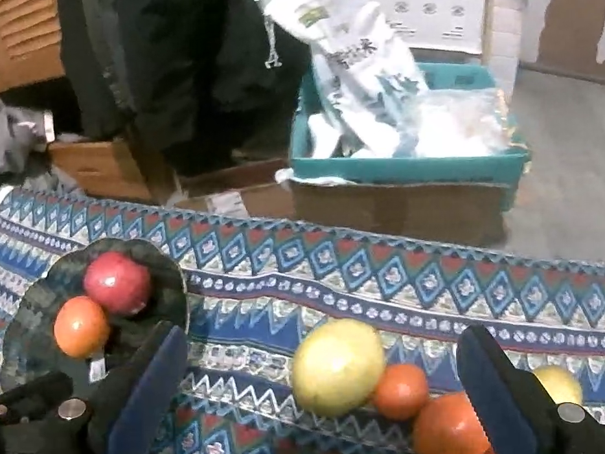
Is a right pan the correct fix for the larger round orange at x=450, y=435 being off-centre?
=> yes
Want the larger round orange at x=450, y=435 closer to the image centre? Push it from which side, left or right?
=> right
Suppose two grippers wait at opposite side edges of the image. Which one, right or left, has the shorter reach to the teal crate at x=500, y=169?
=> right
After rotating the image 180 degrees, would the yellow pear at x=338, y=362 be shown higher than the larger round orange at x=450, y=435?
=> no
